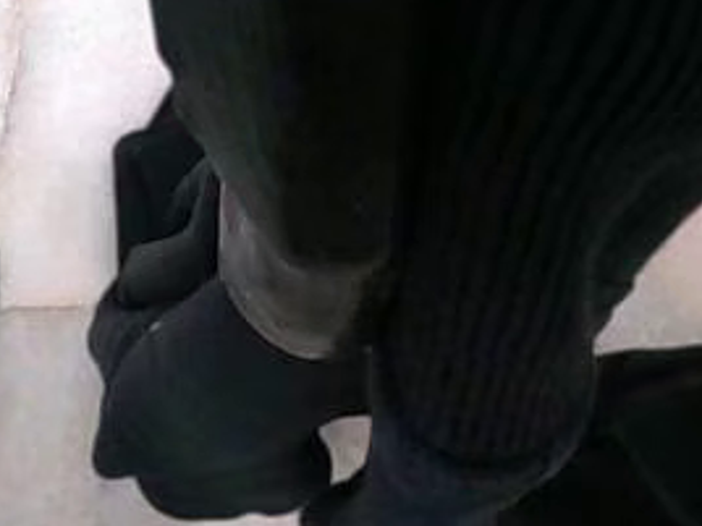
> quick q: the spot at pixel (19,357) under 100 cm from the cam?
yes
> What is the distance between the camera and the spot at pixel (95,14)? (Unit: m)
It's 0.627 m away.
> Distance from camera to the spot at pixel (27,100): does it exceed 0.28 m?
yes
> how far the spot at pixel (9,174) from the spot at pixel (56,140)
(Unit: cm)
3.3 cm or so.
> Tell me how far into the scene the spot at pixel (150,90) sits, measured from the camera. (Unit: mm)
624 mm from the camera.
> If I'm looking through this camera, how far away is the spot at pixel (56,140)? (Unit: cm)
Close to 61.9 cm.
